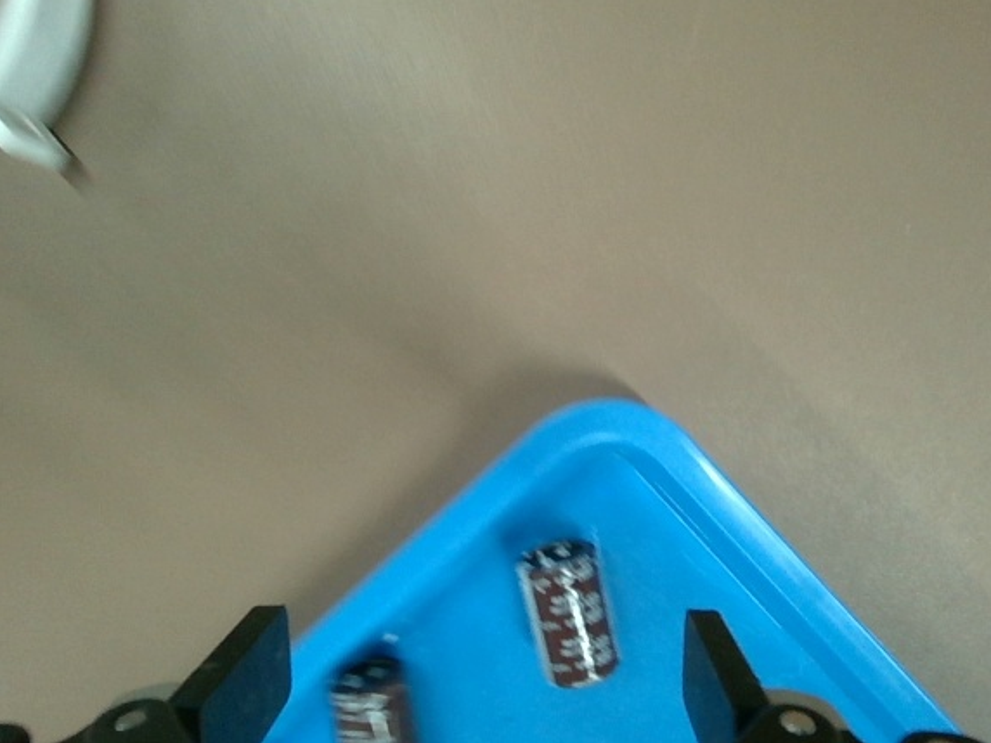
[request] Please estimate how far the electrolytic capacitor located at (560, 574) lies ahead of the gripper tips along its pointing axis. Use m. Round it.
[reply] about 0.07 m
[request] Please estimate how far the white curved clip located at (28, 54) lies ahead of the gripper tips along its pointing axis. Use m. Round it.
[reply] about 0.09 m
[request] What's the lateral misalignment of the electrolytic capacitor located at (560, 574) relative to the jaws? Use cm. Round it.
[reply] right: 2 cm
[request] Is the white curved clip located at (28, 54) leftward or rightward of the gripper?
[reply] left
